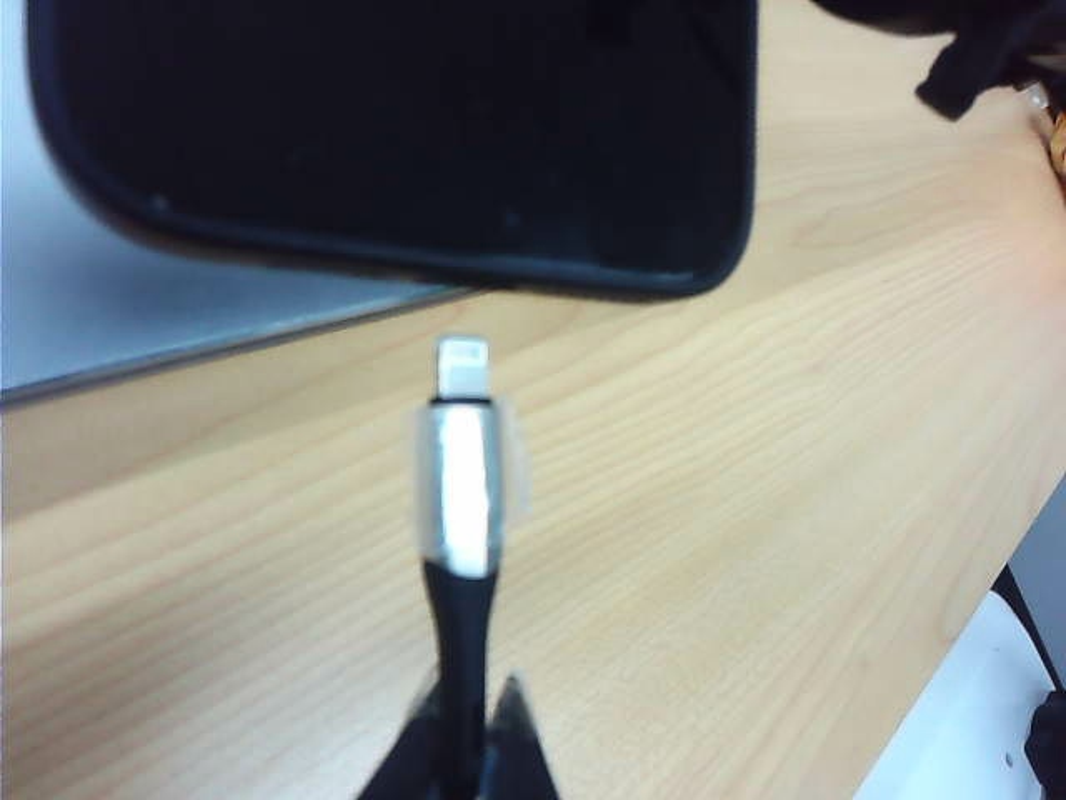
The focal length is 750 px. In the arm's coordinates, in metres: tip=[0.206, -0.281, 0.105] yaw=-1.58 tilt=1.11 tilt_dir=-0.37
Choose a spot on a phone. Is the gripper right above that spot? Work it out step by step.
Phone: pixel (393, 132)
Going straight down, the gripper lands at: (267, 736)
Error right in the image ≈ -0.034 m (as if seen from straight overhead; perspective puts the point's pixel right of the landing spot)
Error up in the image ≈ 0.047 m
Image right, in the arm's axes = (cos(yaw), sin(yaw)) = (cos(-1.58), sin(-1.58)) = (-0.009, -1.000)
Image up, in the arm's axes = (-sin(yaw), cos(yaw)) = (1.000, -0.009)
Move = error right × image right + error up × image up = -0.034 × (-0.009, -1.000) + 0.047 × (1.000, -0.009) = (0.047, 0.034) m
Target = tip + move = (0.206, -0.281) + (0.047, 0.034) = (0.253, -0.247) m
Distance to move = √(0.047² + 0.034²) = 0.058 m
Lined up (within 0.02 m)? 0.058 ≥ 0.02, so no
